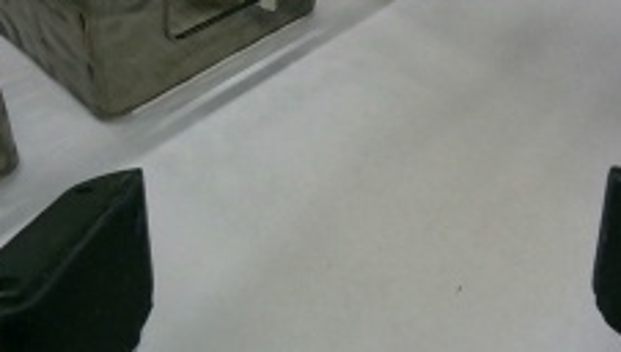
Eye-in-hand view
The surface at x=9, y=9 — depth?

27.4 centimeters

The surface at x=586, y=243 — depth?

27.6 centimeters

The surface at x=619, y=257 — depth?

8.7 centimeters

